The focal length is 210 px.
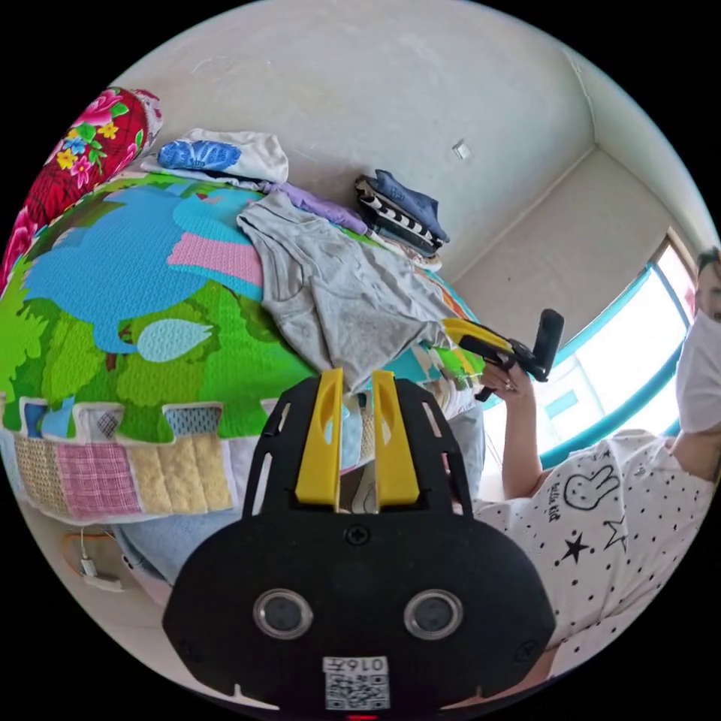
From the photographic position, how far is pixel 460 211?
1464 millimetres

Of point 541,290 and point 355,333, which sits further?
point 541,290

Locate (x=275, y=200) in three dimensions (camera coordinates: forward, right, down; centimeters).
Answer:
(53.7, -29.3, -55.0)

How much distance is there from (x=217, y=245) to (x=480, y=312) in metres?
2.497

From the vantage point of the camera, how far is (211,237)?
0.970ft

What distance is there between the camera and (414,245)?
3.504 feet

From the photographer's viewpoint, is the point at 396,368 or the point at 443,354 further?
the point at 443,354

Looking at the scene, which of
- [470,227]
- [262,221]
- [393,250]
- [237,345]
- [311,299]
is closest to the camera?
[237,345]

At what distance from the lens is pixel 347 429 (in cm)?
31.0

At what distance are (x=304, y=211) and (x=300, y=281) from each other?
1.913 feet

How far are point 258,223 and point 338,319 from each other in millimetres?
341

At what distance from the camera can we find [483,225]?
1696 millimetres

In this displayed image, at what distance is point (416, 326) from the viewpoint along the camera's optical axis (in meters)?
0.423

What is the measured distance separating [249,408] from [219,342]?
0.089m

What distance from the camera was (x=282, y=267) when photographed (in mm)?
354

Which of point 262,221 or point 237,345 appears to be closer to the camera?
point 237,345

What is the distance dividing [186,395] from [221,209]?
507 mm

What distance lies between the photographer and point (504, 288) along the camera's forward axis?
1962mm

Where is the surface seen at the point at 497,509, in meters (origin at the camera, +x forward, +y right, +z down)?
(0.350, 0.296, 0.314)

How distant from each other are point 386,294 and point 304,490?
0.564 meters

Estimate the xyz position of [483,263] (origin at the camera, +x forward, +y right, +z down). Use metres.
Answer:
(2.089, 1.405, -1.215)

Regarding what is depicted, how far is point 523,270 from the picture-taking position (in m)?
1.790

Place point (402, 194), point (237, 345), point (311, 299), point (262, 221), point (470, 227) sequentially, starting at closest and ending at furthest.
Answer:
point (237, 345)
point (311, 299)
point (262, 221)
point (402, 194)
point (470, 227)
